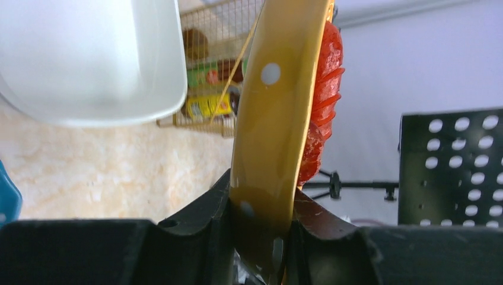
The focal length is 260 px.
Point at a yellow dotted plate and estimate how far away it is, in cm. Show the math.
Location: (276, 97)
Endpoints: (236, 129), (304, 142)
Span in pixels = √((304 - 236)² + (142 - 129)²) = 69 px
Real span ≈ 2.2 cm
Distance = focal length · real span / span in pixels = 260 · 2.2 / 69 = 8.3 cm
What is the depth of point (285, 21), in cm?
7.6
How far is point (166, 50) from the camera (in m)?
0.450
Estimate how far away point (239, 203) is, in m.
0.087
